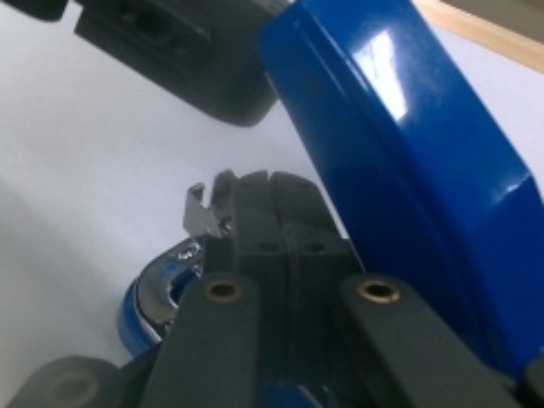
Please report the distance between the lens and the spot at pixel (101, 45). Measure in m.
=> 0.083 m
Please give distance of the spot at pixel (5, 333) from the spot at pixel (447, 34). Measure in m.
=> 0.290 m
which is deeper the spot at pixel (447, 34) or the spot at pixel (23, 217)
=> the spot at pixel (447, 34)
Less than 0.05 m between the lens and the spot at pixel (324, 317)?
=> no
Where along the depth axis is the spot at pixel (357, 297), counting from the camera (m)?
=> 0.064 m
